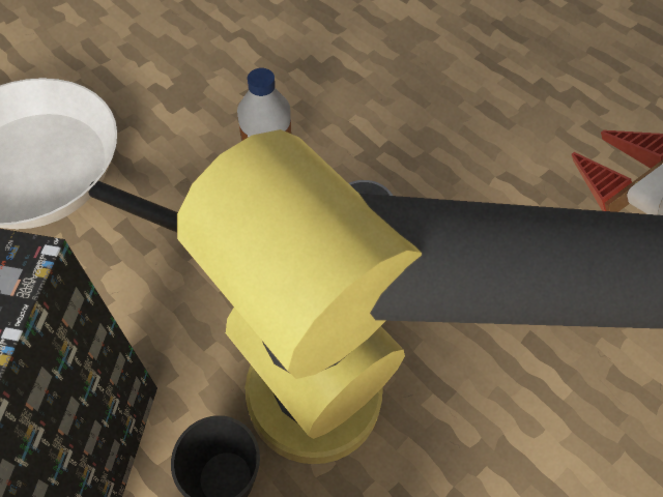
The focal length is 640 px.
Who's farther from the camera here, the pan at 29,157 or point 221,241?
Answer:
The pan at 29,157.
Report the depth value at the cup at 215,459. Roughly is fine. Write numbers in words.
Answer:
Sixty-four centimetres.
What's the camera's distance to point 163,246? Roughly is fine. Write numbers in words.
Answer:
Seventy-seven centimetres.
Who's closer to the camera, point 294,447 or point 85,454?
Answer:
Point 85,454.
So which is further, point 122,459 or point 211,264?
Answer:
Point 122,459.
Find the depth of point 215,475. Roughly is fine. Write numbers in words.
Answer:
Sixty-three centimetres.
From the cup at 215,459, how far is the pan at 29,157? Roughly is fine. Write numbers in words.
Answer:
Forty-eight centimetres.
